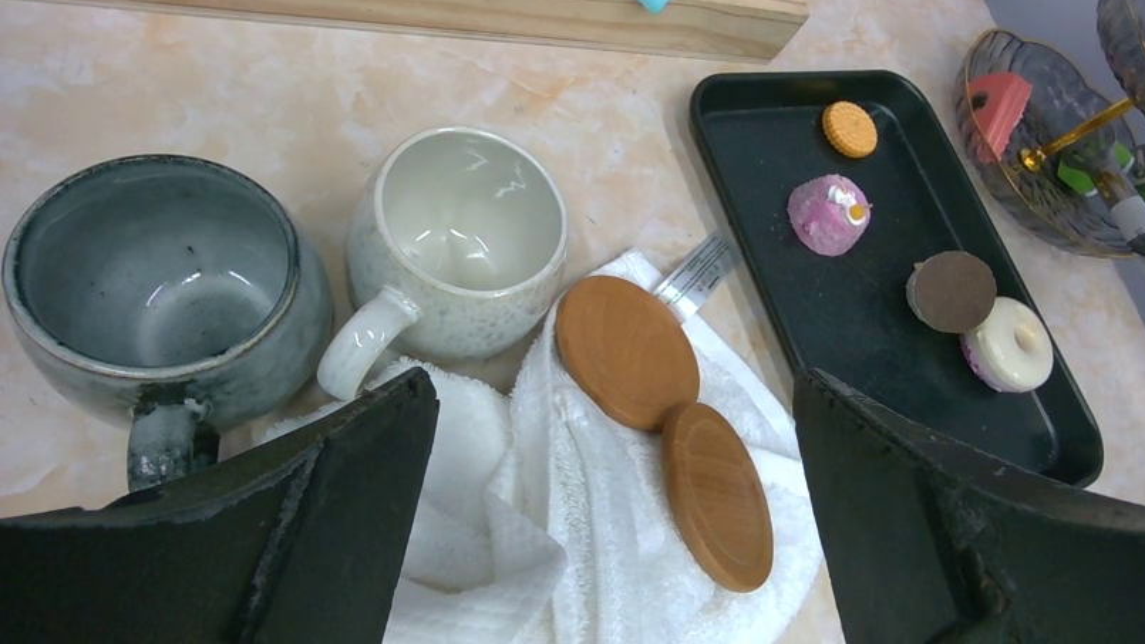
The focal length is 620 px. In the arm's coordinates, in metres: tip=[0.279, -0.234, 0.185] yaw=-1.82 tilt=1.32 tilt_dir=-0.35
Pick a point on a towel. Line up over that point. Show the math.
Towel: at (551, 559)
Spot straight below the gripper: (511, 459)
Error right in the picture ≈ 0.008 m
Error up in the picture ≈ -0.037 m
Picture right, in the arm's axes = (cos(yaw), sin(yaw)) = (cos(-1.82), sin(-1.82)) = (-0.247, -0.969)
Picture up, in the arm's axes = (-sin(yaw), cos(yaw)) = (0.969, -0.247)
Move = error right × picture right + error up × picture up = 0.008 × (-0.247, -0.969) + (-0.037) × (0.969, -0.247) = (-0.038, 0.001) m
Target = tip + move = (0.279, -0.234) + (-0.038, 0.001) = (0.241, -0.233) m
Distance to move = √((-0.038)² + 0.001²) = 0.038 m
Lined up already (within 0.02 m)? 0.038 ≥ 0.02, so no
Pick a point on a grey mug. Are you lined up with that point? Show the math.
Grey mug: at (169, 289)
Spot straight below the gripper: (511, 459)
Error right in the picture ≈ -0.144 m
Error up in the picture ≈ 0.071 m
Picture right, in the arm's axes = (cos(yaw), sin(yaw)) = (cos(-1.82), sin(-1.82)) = (-0.247, -0.969)
Picture up, in the arm's axes = (-sin(yaw), cos(yaw)) = (0.969, -0.247)
Move = error right × picture right + error up × picture up = -0.144 × (-0.247, -0.969) + 0.071 × (0.969, -0.247) = (0.104, 0.122) m
Target = tip + move = (0.279, -0.234) + (0.104, 0.122) = (0.383, -0.112) m
Distance to move = √(0.104² + 0.122²) = 0.160 m
Lined up (within 0.02 m)? 0.160 ≥ 0.02, so no
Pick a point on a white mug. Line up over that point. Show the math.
White mug: at (458, 223)
Spot straight below the gripper: (511, 459)
Error right in the picture ≈ -0.027 m
Error up in the picture ≈ 0.122 m
Picture right, in the arm's axes = (cos(yaw), sin(yaw)) = (cos(-1.82), sin(-1.82)) = (-0.247, -0.969)
Picture up, in the arm's axes = (-sin(yaw), cos(yaw)) = (0.969, -0.247)
Move = error right × picture right + error up × picture up = -0.027 × (-0.247, -0.969) + 0.122 × (0.969, -0.247) = (0.125, -0.004) m
Target = tip + move = (0.279, -0.234) + (0.125, -0.004) = (0.404, -0.238) m
Distance to move = √(0.125² + (-0.004)²) = 0.125 m
Lined up already (within 0.02 m)? 0.125 ≥ 0.02, so no
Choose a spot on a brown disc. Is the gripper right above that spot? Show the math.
Brown disc: at (714, 486)
Spot straight below the gripper: (511, 459)
Error right in the picture ≈ 0.101 m
Error up in the picture ≈ -0.002 m
Picture right, in the arm's axes = (cos(yaw), sin(yaw)) = (cos(-1.82), sin(-1.82)) = (-0.247, -0.969)
Picture up, in the arm's axes = (-sin(yaw), cos(yaw)) = (0.969, -0.247)
Move = error right × picture right + error up × picture up = 0.101 × (-0.247, -0.969) + (-0.002) × (0.969, -0.247) = (-0.027, -0.097) m
Target = tip + move = (0.279, -0.234) + (-0.027, -0.097) = (0.252, -0.331) m
Distance to move = √((-0.027)² + (-0.097)²) = 0.101 m
Lined up (within 0.02 m)? 0.101 ≥ 0.02, so no
